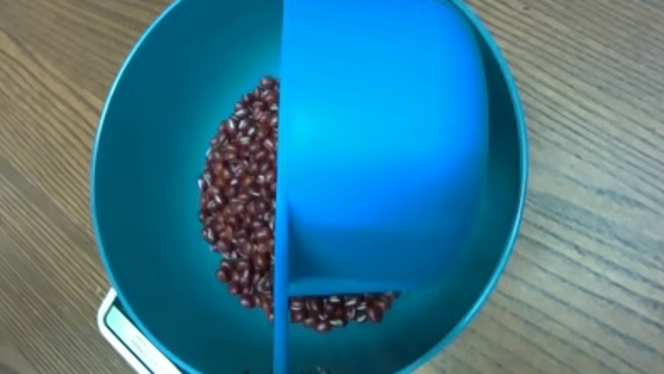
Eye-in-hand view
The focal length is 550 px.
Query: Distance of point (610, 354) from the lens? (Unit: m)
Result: approximately 0.256 m
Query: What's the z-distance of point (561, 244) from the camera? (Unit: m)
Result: approximately 0.268 m
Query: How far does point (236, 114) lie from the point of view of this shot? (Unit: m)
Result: approximately 0.265 m
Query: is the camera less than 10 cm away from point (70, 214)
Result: no
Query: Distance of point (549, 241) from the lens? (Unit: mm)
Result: approximately 270 mm
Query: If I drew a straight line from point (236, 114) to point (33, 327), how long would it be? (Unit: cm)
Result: approximately 20.9 cm
